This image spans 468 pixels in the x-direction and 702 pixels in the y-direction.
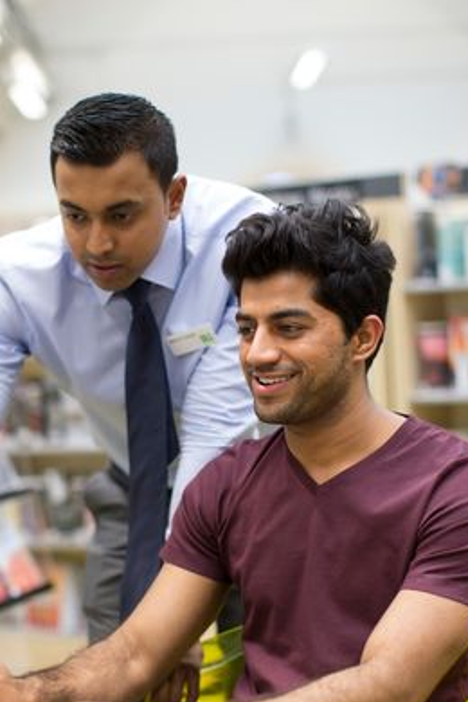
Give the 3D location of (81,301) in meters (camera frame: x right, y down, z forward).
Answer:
(-0.30, -0.10, 2.17)

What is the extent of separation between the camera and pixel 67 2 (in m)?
7.98

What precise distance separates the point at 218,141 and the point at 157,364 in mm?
6059

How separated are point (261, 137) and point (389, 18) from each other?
118 centimetres

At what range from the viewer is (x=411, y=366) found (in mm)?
4674

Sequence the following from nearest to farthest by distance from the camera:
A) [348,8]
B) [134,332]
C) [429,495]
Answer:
[429,495] < [134,332] < [348,8]

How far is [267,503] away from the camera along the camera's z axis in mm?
1630

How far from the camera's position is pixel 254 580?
5.24 feet

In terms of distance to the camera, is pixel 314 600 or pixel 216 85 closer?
pixel 314 600

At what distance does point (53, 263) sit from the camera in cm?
214

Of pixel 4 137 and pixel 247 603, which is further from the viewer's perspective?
pixel 4 137

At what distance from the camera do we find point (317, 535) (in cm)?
157

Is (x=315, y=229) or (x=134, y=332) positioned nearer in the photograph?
(x=315, y=229)

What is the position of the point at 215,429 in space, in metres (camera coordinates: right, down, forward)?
(-0.03, 0.14, 2.02)

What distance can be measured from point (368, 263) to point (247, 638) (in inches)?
23.2

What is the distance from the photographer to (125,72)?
26.3 ft

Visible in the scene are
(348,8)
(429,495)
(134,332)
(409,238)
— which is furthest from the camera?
(348,8)

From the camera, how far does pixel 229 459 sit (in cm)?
174

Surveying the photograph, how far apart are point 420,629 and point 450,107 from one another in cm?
679

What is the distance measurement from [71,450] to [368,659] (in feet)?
13.3

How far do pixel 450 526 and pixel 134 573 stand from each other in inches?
29.9

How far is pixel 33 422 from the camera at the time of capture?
5.23 meters

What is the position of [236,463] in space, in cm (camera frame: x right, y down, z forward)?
(0, 18, 173)
